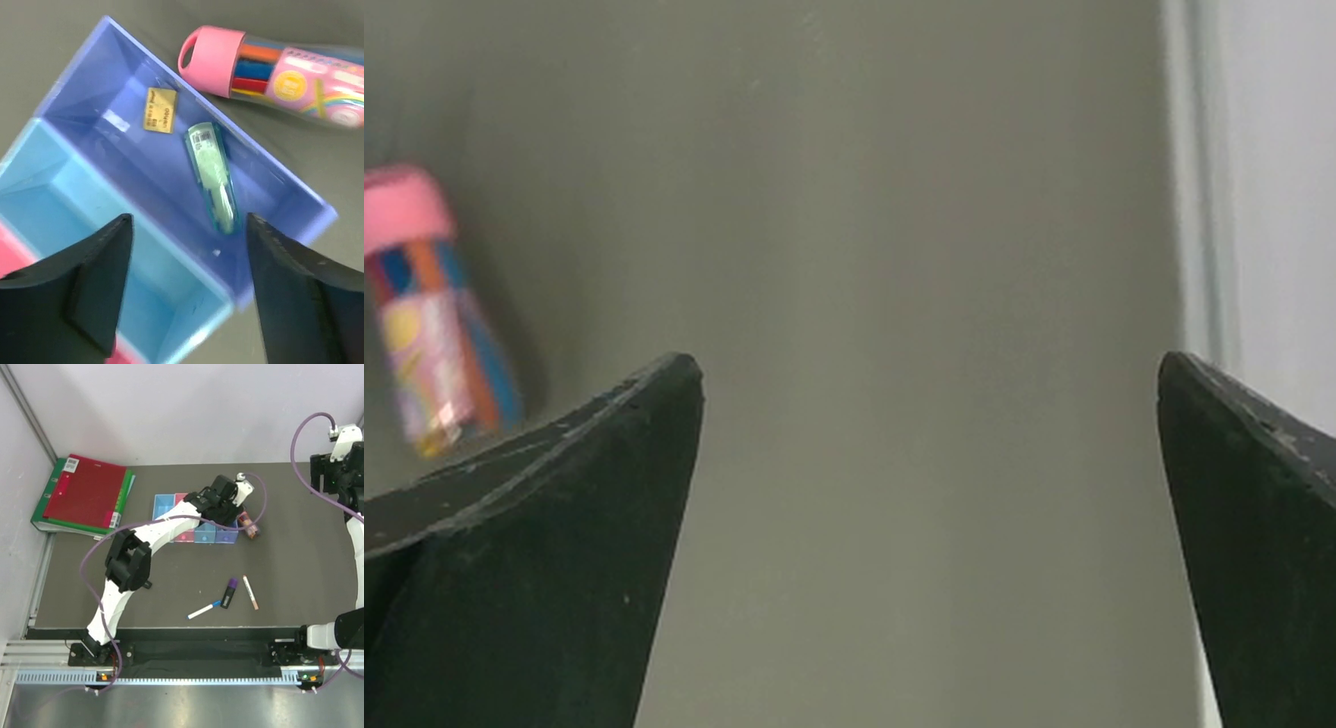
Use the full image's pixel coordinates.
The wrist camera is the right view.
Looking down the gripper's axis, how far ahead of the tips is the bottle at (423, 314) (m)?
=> 0.147 m
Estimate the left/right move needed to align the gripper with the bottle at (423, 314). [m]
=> left by 0.224 m
